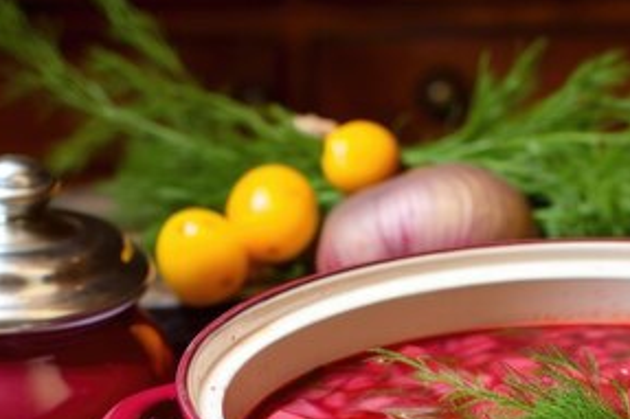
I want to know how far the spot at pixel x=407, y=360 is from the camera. About 78.2 centimetres
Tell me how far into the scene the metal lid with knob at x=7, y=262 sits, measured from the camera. About 77.3 centimetres
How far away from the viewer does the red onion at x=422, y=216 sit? About 95.1 centimetres
